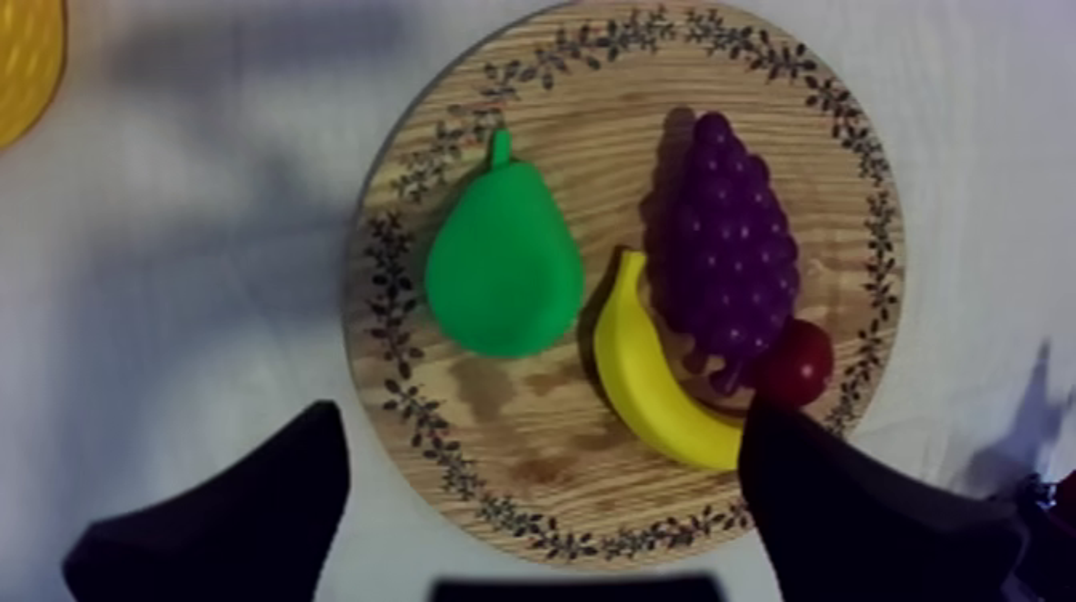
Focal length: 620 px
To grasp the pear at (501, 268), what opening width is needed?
0.069 m
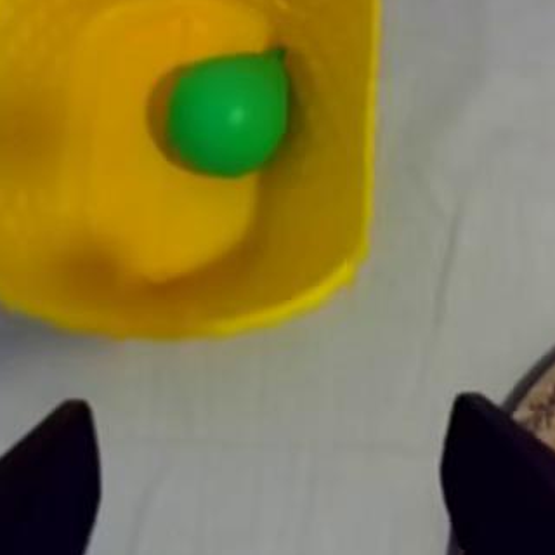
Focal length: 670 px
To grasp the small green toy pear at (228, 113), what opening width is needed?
0.067 m
